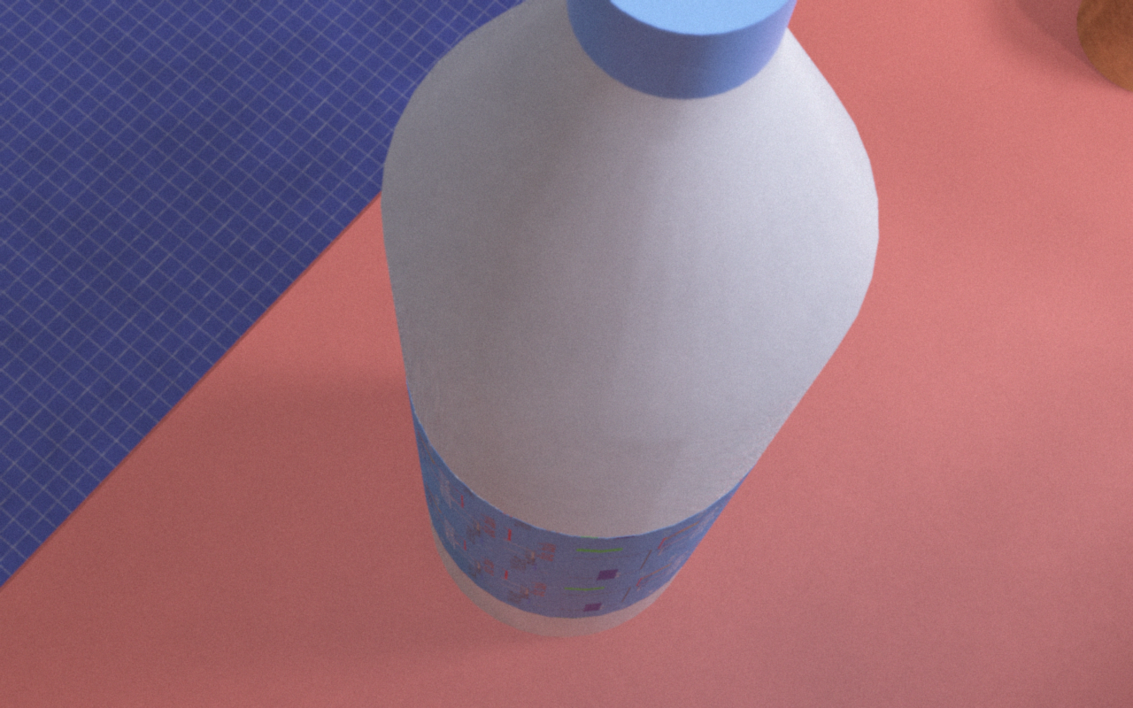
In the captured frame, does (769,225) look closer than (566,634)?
Yes

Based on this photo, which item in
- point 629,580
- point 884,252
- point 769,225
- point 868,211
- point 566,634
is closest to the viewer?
point 769,225

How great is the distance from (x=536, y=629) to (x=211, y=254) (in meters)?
1.105

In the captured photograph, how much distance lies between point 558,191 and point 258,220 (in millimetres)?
1327

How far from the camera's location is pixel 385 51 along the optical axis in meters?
1.563

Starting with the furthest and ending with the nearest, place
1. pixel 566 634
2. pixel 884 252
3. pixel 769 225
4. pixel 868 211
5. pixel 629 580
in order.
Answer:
pixel 884 252
pixel 566 634
pixel 629 580
pixel 868 211
pixel 769 225

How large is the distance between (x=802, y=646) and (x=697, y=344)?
10.27 inches

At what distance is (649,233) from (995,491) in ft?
1.017

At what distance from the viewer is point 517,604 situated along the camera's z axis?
41.2 centimetres

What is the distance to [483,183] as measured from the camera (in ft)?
0.712

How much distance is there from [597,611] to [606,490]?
14.9cm

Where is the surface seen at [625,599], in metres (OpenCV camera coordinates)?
(0.017, 0.069, 0.401)

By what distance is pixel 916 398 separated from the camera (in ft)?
1.602

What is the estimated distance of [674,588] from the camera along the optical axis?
1.516ft

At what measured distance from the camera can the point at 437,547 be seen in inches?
17.78

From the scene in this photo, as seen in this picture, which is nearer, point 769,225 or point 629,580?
point 769,225

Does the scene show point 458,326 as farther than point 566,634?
No

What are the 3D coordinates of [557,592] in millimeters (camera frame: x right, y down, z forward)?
(-2, 63, 377)

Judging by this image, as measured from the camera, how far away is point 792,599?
0.463m

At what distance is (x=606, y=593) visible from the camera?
380 mm

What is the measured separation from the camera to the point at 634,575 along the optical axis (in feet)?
1.191

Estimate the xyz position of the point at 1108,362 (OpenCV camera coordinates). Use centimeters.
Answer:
(19.0, 0.3, 49.7)

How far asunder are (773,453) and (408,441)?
4.83 inches
